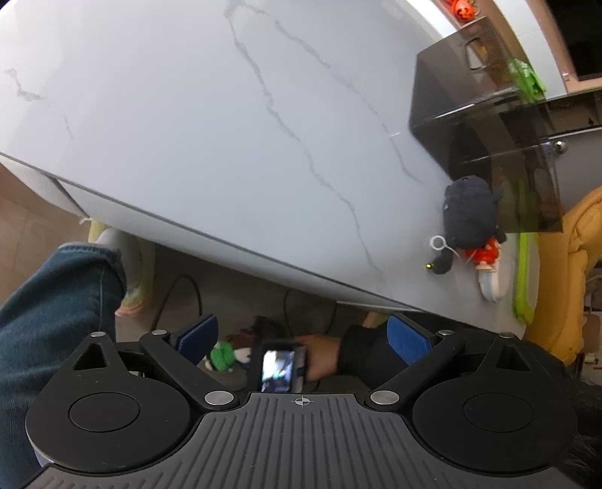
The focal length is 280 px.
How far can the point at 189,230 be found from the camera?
16.1cm

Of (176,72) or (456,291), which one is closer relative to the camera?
(176,72)

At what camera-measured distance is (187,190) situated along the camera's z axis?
0.513 feet

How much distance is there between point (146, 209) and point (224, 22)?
0.17m

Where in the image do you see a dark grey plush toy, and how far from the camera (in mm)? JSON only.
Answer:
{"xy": [468, 222], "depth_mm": 275}

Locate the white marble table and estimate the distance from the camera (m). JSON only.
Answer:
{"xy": [226, 132], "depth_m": 0.171}

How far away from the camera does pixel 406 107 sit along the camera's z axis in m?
0.29

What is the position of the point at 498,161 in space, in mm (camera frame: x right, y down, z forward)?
(236, -109, 264)

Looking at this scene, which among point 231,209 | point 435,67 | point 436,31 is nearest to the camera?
point 231,209

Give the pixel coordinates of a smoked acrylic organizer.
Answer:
(489, 132)

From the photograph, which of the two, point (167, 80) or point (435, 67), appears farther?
point (435, 67)

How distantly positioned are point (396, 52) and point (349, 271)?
12.03 inches

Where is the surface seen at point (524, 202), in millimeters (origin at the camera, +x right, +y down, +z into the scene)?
(314, -69, 300)

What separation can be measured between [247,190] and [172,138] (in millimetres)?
60

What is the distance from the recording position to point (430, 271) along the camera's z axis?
0.951 ft

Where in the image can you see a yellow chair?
[572, 271]

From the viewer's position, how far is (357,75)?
0.24 meters

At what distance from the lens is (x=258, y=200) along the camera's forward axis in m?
0.18

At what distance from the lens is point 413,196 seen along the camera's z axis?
0.28m

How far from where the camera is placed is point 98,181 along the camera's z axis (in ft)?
0.41

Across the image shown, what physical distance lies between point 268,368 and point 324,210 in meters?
0.22
